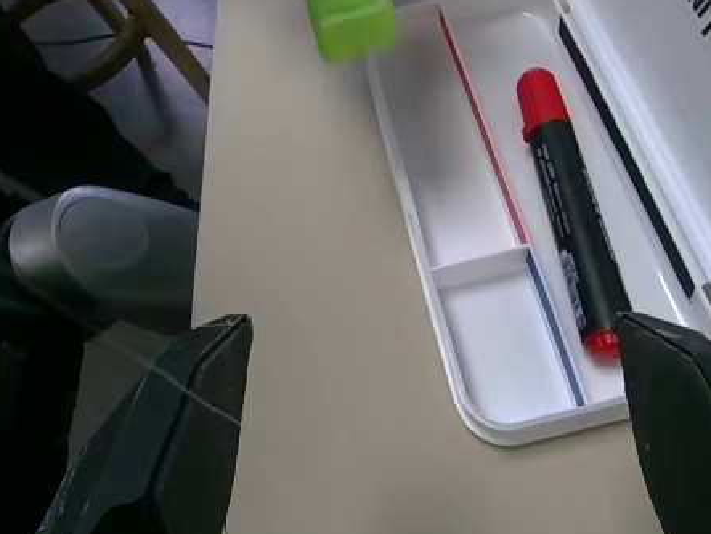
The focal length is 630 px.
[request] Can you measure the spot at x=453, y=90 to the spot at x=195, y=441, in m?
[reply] approx. 0.218 metres
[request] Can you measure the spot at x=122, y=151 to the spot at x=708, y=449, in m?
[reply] approx. 1.094 metres
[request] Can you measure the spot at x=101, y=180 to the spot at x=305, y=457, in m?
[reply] approx. 0.946 metres
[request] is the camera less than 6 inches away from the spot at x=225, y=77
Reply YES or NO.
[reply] NO
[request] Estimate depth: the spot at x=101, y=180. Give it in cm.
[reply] approx. 104.3 centimetres
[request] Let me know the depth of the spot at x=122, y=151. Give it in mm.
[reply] approx. 1068 millimetres
